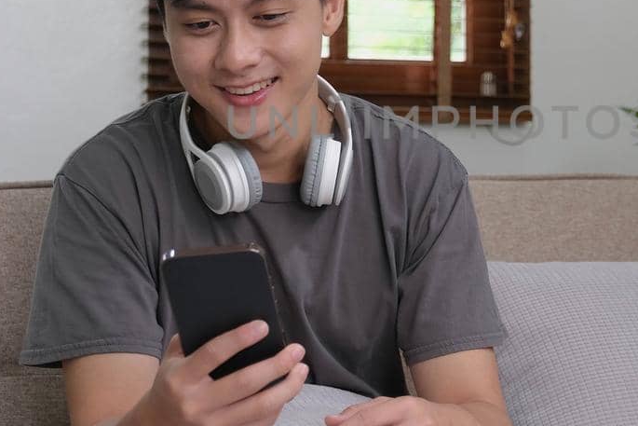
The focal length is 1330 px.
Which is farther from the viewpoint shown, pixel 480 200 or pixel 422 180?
pixel 480 200

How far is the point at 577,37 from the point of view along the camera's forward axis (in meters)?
3.08

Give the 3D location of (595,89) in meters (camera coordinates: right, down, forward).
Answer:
(0.65, -0.29, 3.10)

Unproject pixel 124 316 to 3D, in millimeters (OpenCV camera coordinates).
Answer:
(-194, 102, 1370)

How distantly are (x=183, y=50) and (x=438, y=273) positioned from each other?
1.21ft

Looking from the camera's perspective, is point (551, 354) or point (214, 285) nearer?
point (214, 285)

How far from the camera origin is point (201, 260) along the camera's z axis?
0.96 m

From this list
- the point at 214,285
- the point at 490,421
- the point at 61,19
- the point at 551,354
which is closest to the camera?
the point at 214,285

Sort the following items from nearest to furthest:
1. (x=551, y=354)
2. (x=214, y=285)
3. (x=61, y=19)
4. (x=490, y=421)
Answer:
(x=214, y=285) < (x=490, y=421) < (x=551, y=354) < (x=61, y=19)

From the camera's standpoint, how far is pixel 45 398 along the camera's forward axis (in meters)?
1.65

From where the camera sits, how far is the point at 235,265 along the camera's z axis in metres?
0.97

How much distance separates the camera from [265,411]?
1.06m

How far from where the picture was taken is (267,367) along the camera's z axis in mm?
1017

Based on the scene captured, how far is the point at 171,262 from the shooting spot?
96 centimetres

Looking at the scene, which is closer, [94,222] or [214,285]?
[214,285]

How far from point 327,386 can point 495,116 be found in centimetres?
169

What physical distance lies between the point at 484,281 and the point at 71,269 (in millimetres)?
455

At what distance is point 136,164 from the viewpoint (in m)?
1.47

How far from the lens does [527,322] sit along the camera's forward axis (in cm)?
169

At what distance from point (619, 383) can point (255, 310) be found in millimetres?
782

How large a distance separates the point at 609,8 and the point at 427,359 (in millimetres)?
1839

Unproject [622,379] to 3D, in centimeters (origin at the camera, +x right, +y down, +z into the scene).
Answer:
(38, 21, 165)

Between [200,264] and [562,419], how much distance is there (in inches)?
31.2
